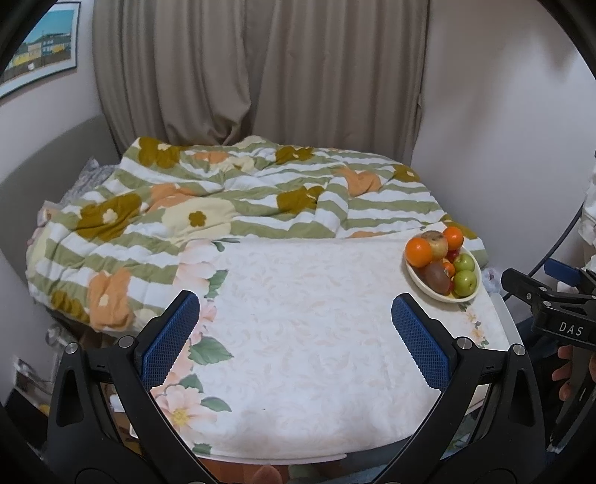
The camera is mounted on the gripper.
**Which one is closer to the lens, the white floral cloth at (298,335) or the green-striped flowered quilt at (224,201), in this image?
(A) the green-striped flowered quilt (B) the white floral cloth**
(B)

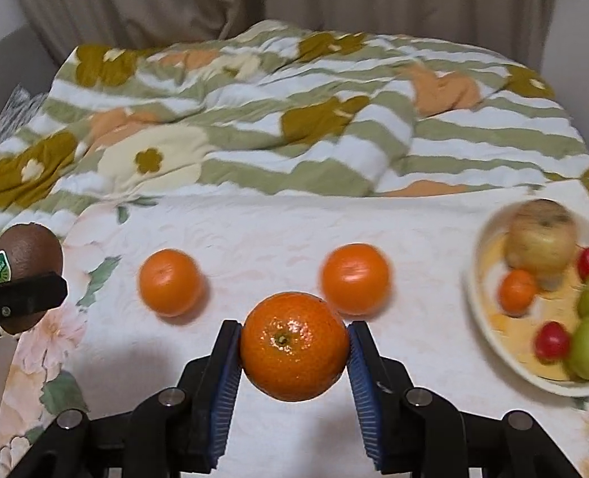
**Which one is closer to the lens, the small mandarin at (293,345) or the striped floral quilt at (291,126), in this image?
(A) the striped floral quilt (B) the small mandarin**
(B)

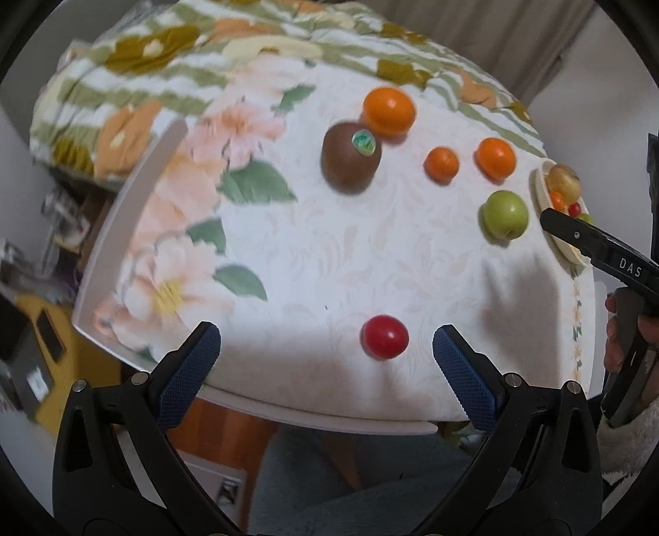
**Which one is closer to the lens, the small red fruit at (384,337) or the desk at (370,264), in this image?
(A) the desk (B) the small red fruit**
(B)

